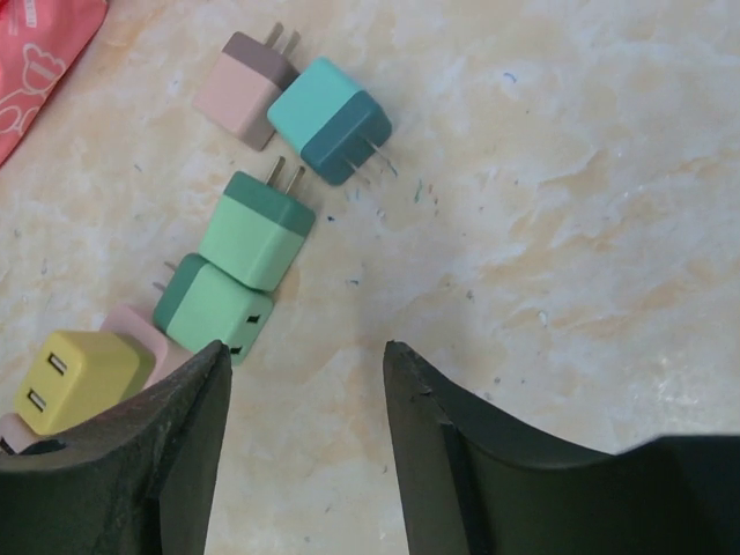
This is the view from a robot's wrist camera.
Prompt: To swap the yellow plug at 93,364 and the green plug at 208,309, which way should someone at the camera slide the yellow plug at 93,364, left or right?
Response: right

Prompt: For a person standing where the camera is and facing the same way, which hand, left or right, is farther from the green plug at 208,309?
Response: right

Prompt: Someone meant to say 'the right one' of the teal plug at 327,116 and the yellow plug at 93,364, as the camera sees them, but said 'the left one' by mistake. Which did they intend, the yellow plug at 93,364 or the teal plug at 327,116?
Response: the teal plug

